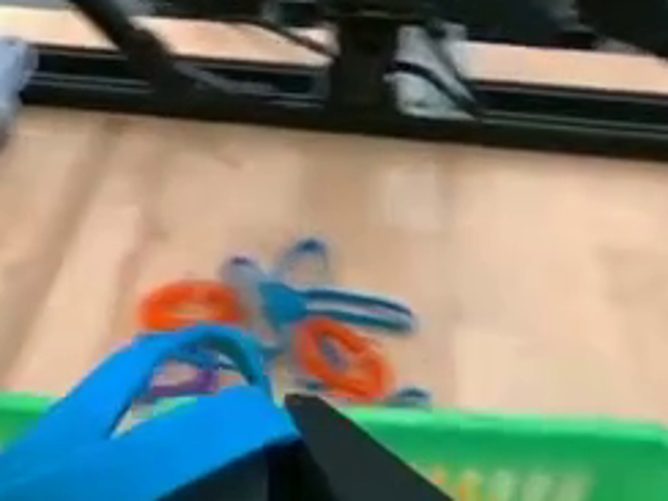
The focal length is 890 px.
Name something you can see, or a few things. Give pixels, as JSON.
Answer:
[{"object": "blue ring", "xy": [124, 450]}]

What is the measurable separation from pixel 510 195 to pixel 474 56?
20.6 cm

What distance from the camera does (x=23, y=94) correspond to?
66.9 cm

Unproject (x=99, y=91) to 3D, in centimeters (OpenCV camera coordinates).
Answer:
(-18.2, -12.3, 66.9)

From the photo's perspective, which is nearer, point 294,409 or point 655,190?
point 294,409

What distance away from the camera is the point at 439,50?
27.27 inches

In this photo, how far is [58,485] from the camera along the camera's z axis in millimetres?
75

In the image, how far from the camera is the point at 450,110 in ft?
2.25

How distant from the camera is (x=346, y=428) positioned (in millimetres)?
95

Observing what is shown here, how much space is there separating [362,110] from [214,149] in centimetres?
11.5

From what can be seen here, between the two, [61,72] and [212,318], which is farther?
[61,72]

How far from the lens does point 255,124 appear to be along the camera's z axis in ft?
2.24

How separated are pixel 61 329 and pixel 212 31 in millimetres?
389

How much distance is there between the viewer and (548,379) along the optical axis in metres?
0.50

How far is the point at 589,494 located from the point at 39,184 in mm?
480

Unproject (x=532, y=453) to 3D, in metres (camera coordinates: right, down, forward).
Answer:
(0.041, 0.043, 0.194)

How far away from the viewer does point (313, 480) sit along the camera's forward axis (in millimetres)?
83
